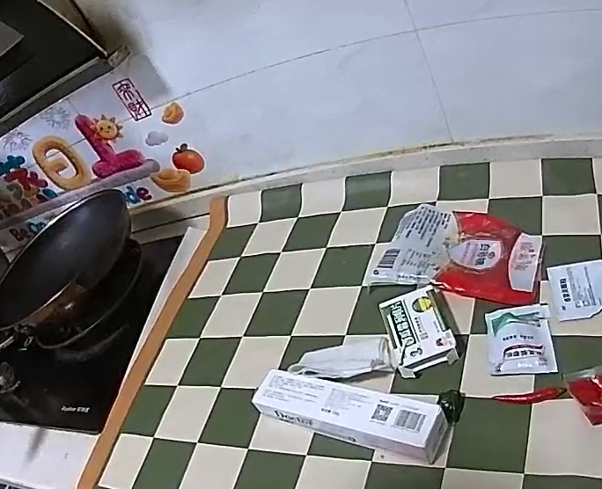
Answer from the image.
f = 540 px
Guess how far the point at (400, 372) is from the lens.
0.557 m
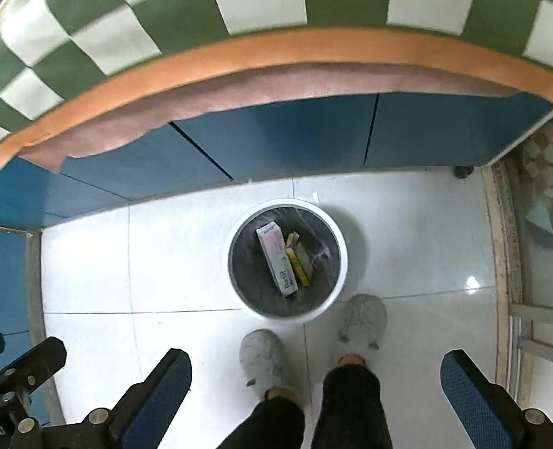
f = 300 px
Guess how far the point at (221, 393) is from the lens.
0.812 m
